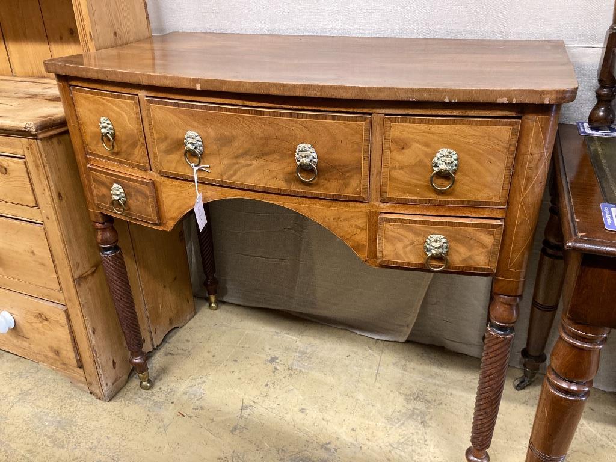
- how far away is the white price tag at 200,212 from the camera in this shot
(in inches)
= 54.4
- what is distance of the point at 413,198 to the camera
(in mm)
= 1242
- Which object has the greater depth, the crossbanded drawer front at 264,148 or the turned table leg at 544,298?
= turned table leg
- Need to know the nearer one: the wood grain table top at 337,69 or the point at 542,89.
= point at 542,89
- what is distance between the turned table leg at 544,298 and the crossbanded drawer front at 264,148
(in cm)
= 73.6
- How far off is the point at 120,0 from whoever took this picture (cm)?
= 167.6
